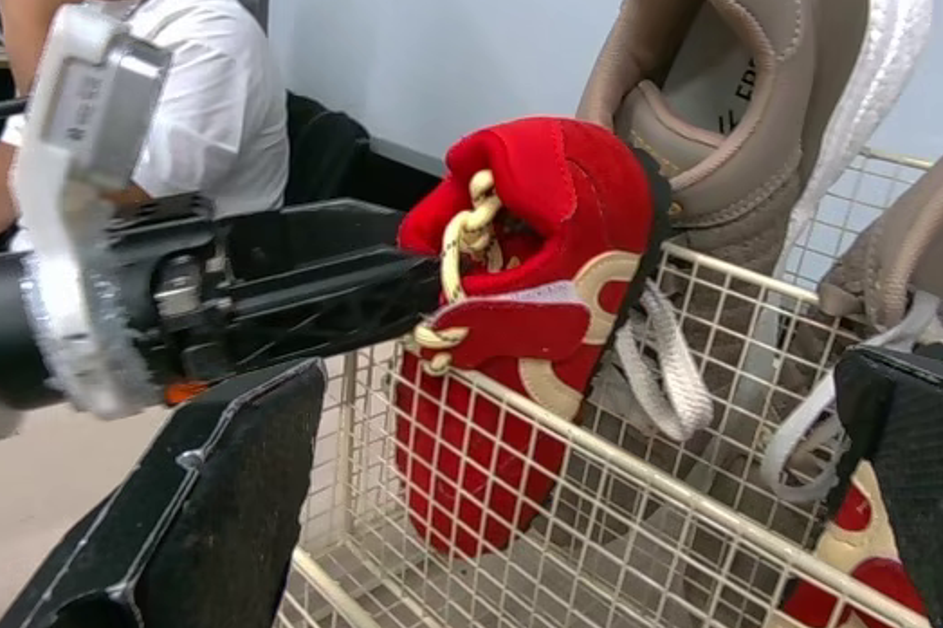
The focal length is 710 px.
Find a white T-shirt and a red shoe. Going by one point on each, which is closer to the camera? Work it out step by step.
White T-shirt: pixel (219, 139), depth ≈ 86.6 cm
Red shoe: pixel (550, 208), depth ≈ 19.3 cm
Depths: 19.3 < 86.6
Closer to the camera: red shoe
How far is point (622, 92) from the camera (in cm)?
24.8
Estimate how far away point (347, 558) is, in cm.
31.5
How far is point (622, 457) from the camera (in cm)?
17.6
